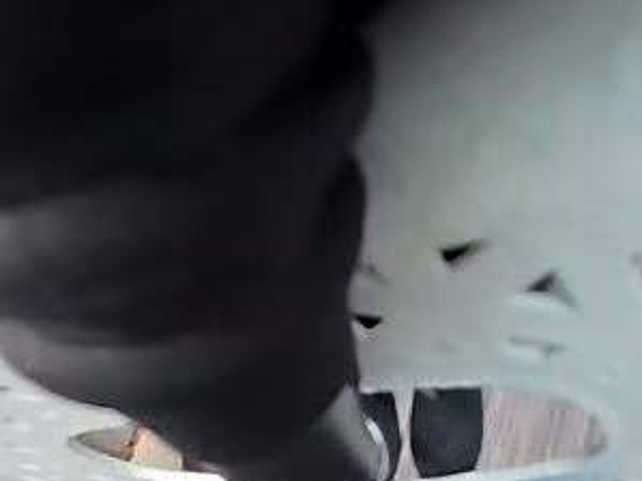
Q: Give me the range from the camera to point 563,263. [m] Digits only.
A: 0.077
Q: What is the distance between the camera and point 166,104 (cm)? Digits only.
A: 5.1
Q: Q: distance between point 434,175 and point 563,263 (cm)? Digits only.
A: 2.0
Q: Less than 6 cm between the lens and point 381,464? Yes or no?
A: No.
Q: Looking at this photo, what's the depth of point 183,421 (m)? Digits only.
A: 0.076
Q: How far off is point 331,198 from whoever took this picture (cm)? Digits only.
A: 6.6
